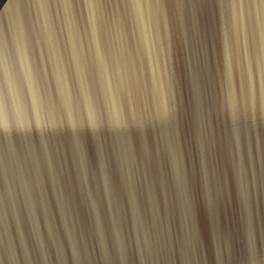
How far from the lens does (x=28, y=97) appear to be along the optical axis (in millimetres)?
150

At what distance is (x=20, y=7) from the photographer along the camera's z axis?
143 mm

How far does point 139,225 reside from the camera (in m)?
0.17

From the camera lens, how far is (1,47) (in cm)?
14.5

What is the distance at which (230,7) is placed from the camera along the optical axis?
0.15m

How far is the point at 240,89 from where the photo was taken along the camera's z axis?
162 mm

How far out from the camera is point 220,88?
160mm

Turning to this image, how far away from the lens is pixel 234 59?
0.16 metres

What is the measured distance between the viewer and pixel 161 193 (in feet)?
0.55
